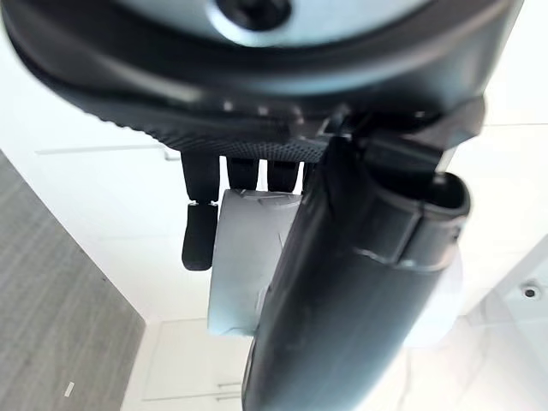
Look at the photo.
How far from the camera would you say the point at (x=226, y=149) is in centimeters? approx. 10.4 cm
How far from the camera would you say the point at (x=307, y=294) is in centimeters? approx. 6.2 cm
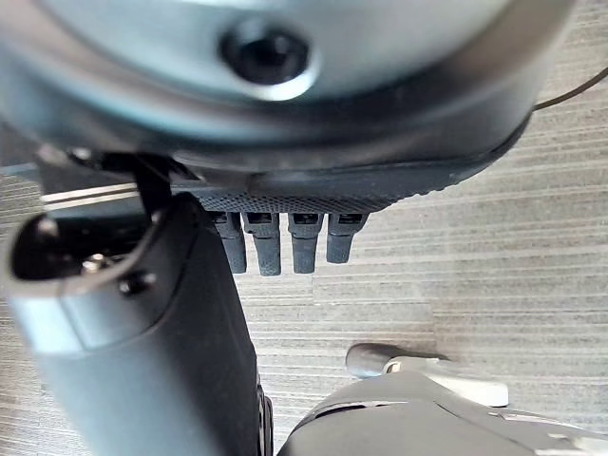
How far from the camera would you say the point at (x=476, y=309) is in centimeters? approx. 54.9 cm
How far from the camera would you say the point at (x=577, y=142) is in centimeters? approx. 51.7 cm
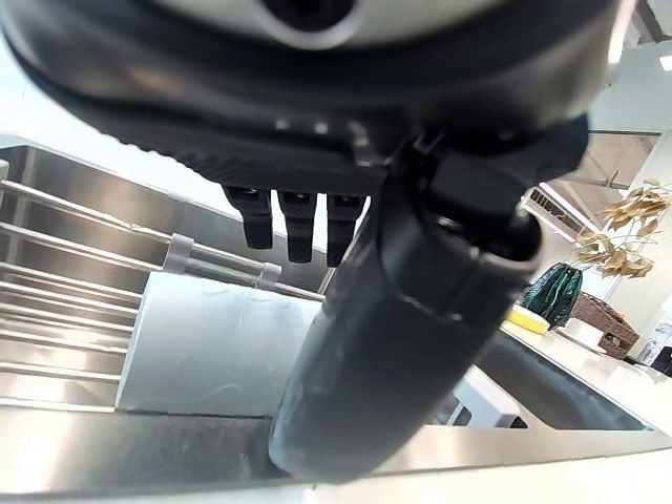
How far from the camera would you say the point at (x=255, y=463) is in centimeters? approx. 10.6 cm
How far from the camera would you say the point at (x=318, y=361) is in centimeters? approx. 7.2 cm
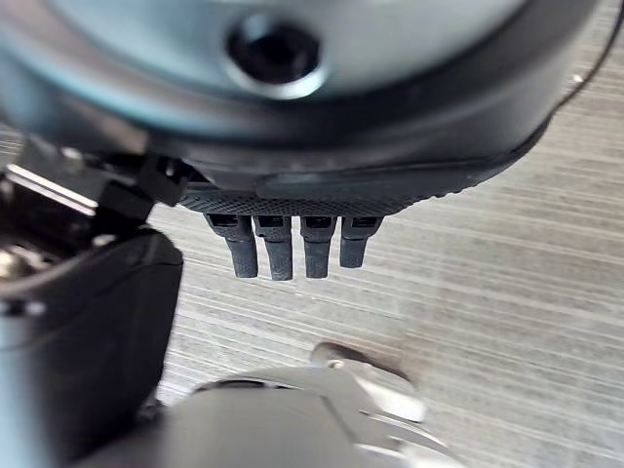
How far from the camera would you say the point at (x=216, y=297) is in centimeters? approx. 70.6 cm
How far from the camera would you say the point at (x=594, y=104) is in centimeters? approx. 55.6 cm
